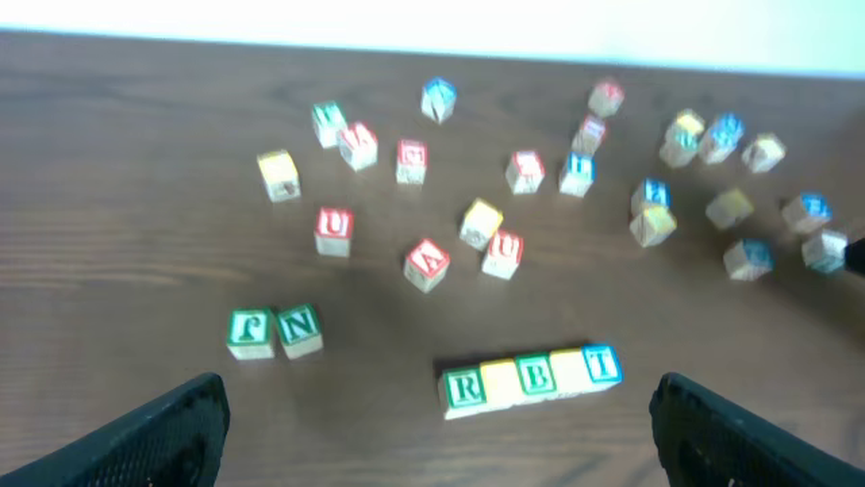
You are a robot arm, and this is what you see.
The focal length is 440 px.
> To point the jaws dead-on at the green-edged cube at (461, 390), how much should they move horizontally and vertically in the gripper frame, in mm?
The in-plane displacement from the gripper axis to the green-edged cube at (461, 390) amounts to 21 mm right and 177 mm down.
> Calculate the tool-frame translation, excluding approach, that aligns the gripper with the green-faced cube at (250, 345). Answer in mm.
The sideways and vertical offset from the gripper's axis to the green-faced cube at (250, 345) is 139 mm left and 142 mm down.
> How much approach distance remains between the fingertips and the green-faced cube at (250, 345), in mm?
Along where the gripper points, the separation between its tips and the green-faced cube at (250, 345) is 192 mm.
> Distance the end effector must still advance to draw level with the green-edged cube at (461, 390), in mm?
Moving straight along its axis, the tool tip reaches the level of the green-edged cube at (461, 390) after 183 mm.
